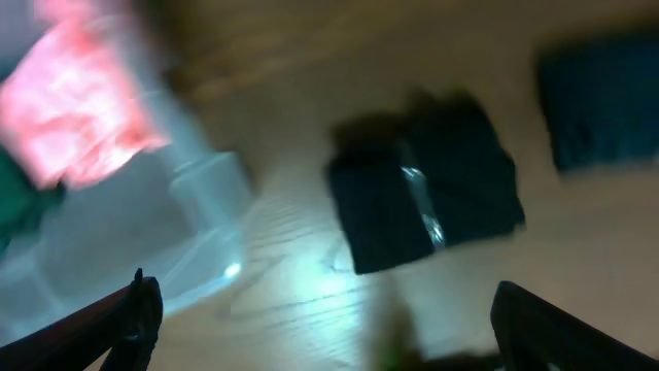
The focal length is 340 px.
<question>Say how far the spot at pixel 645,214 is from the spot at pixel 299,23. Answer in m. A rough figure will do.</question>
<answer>0.40 metres</answer>
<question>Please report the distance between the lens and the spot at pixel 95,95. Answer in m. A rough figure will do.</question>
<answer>0.33 metres</answer>
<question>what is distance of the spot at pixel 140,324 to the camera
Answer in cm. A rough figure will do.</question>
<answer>8 centimetres</answer>
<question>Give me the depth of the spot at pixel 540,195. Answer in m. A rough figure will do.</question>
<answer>0.34 metres</answer>
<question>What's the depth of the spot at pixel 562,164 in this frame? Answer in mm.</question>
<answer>323 millimetres</answer>
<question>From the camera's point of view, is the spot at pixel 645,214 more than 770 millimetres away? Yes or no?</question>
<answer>no</answer>
